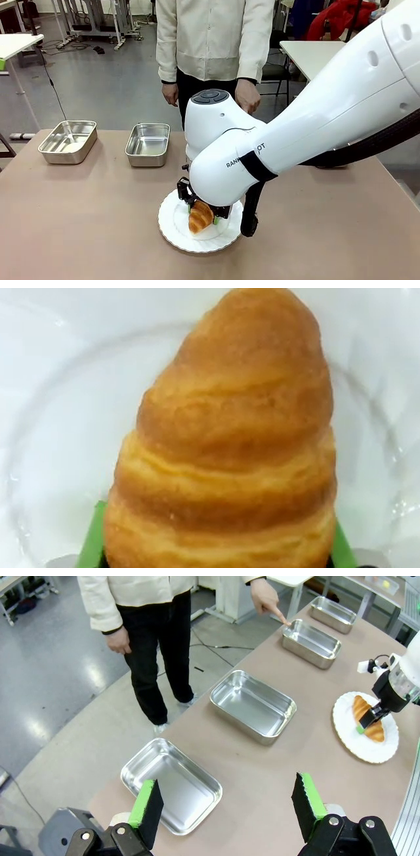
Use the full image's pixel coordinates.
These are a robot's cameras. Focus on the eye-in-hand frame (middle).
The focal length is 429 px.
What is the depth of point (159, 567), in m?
0.097
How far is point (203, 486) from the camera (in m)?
0.099
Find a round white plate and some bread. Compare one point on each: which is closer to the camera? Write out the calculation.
Round white plate: at (17, 381), depth ≈ 12.3 cm
Bread: at (230, 453), depth ≈ 9.8 cm
Compare the depths: 9.8 < 12.3
Closer to the camera: bread
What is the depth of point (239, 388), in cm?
9.7
